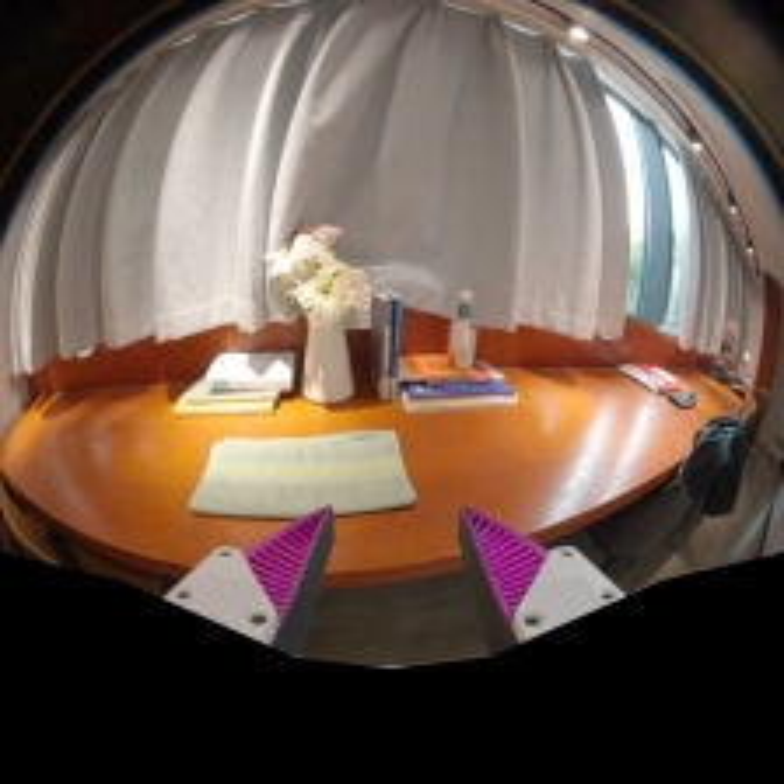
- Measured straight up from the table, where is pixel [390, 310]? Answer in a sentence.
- Its height is 214 mm.
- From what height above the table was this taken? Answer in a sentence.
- It's 342 mm up.
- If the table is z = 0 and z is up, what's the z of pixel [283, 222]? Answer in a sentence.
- It's 413 mm up.
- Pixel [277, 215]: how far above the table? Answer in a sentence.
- It's 429 mm up.
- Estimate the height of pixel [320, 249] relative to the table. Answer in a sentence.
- It's 347 mm up.
